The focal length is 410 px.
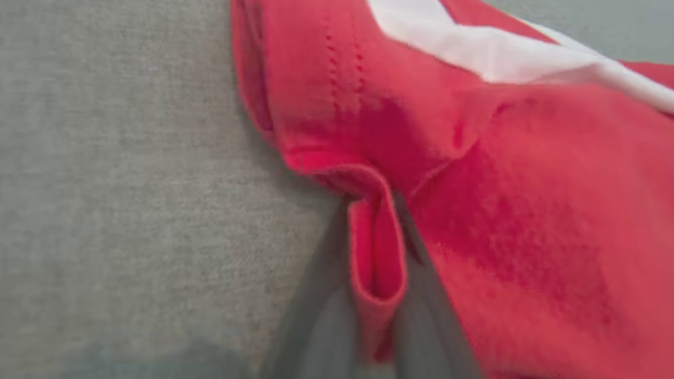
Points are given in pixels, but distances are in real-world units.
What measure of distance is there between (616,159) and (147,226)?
122 mm

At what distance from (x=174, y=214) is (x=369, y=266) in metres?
0.043

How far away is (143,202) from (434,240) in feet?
0.214

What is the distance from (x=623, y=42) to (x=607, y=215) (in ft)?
0.674

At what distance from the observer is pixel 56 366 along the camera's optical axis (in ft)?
0.246

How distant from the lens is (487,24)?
0.463ft

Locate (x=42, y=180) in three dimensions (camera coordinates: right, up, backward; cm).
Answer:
(-5.8, 0.2, -8.8)

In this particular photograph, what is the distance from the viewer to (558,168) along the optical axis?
9.8 cm

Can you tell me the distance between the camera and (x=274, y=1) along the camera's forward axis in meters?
0.095

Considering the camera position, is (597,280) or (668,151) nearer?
(597,280)

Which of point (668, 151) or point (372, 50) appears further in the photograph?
point (668, 151)

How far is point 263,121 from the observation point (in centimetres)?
10.6

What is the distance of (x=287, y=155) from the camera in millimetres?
101

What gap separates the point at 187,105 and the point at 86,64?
24 mm

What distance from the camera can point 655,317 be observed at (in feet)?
0.281

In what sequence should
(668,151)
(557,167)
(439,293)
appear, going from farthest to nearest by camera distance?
(668,151)
(557,167)
(439,293)

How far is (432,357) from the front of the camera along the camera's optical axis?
0.064m

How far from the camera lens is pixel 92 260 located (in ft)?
0.276

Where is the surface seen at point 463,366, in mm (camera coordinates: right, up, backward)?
(19, -27, -62)

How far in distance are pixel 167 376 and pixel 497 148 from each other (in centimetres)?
8.6

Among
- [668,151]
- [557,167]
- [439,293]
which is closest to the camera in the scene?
[439,293]

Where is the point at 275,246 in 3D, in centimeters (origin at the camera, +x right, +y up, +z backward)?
(-1.4, -1.3, -9.7)

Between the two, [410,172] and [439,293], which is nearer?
[439,293]
